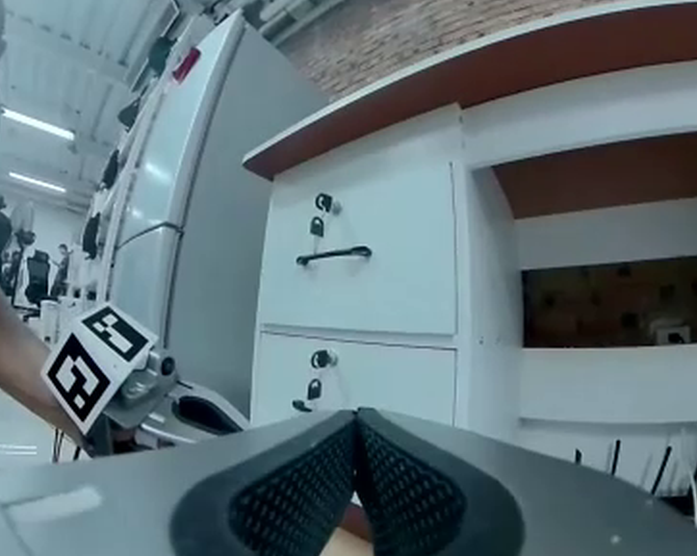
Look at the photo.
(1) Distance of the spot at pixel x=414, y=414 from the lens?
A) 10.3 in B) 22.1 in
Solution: A
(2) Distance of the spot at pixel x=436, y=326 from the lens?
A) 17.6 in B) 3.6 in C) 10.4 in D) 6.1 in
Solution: C
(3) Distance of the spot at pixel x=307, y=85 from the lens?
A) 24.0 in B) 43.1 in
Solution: B
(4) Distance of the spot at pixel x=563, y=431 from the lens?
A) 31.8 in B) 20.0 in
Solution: B
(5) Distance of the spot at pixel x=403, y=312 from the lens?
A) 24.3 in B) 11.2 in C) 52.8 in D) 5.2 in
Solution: B
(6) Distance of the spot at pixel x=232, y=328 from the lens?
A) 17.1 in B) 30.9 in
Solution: B
